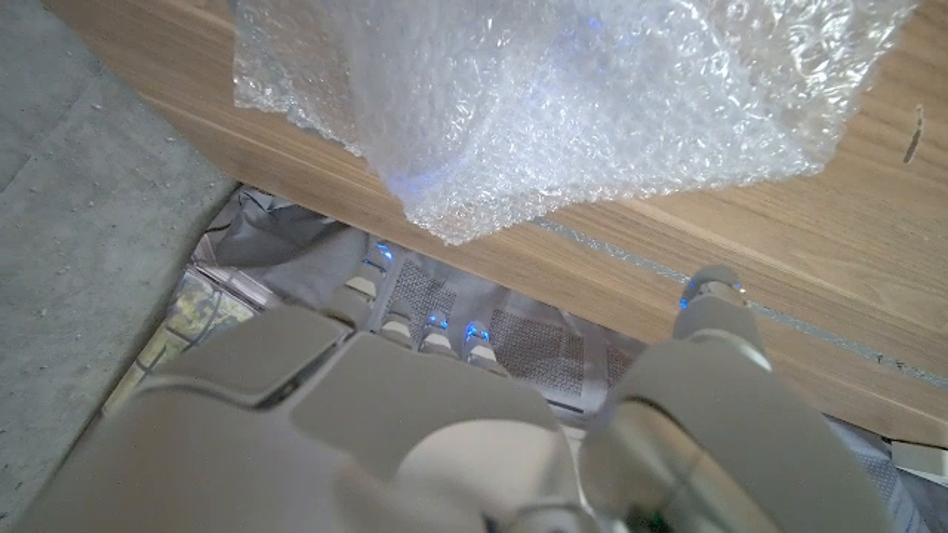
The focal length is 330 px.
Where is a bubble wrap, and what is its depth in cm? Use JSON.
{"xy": [637, 131], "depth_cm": 17.3}
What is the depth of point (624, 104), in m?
0.166
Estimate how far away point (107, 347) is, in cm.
45.4
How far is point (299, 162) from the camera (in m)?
0.405
